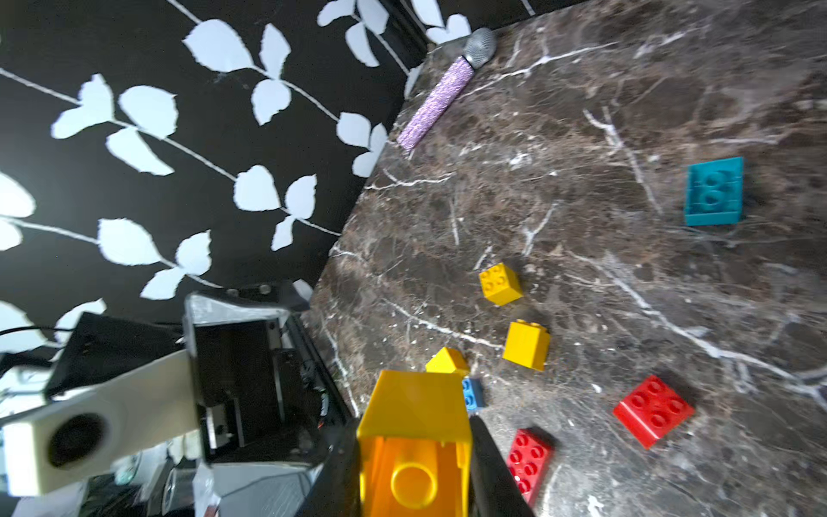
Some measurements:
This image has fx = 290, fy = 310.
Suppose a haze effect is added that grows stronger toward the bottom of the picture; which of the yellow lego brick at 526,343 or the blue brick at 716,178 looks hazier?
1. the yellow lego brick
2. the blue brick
1

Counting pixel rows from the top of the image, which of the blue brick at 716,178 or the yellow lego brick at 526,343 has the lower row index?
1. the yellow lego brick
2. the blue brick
2

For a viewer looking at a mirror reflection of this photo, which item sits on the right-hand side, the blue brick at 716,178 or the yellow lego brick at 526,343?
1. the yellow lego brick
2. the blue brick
1

